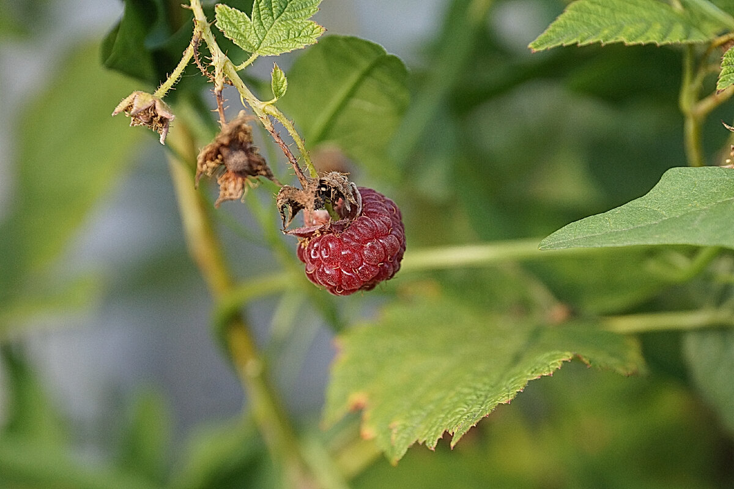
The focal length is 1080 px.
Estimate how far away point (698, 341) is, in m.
0.219
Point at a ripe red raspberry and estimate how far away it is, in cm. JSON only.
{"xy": [357, 248], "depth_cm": 16.8}
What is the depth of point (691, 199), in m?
0.151
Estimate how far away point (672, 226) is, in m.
0.147
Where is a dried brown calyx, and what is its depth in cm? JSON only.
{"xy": [232, 161], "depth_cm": 15.3}
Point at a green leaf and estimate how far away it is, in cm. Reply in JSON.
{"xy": [452, 369], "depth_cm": 19.8}
